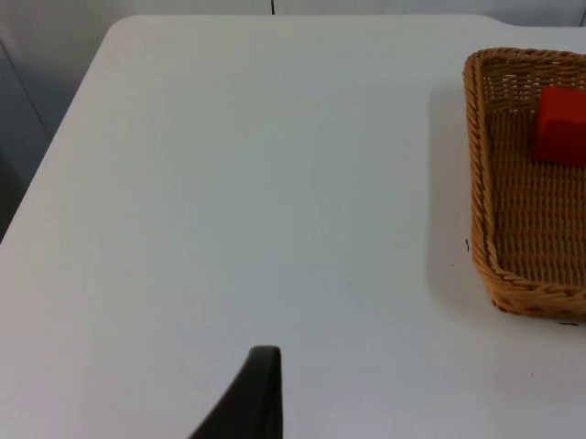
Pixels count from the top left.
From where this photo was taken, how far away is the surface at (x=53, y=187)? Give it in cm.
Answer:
55.4
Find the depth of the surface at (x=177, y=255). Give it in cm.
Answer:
49.5
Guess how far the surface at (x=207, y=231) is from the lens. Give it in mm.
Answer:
511
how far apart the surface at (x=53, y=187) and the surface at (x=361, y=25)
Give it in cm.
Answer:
42.4
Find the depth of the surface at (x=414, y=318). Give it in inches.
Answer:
17.6
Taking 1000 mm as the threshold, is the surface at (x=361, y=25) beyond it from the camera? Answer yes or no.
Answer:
no
